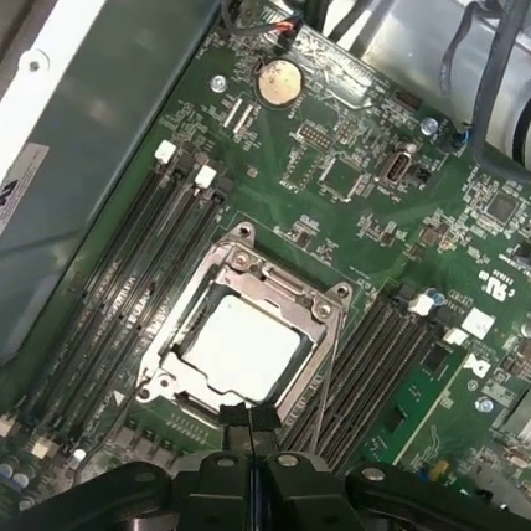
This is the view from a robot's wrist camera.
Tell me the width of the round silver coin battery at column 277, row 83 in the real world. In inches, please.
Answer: 0.8in
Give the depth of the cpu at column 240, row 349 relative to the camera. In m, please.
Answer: 0.235m
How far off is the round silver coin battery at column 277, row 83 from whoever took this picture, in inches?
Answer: 8.8in
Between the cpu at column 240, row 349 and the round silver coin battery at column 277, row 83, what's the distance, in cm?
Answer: 12.5cm
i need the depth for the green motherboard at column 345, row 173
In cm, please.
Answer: 23.5cm
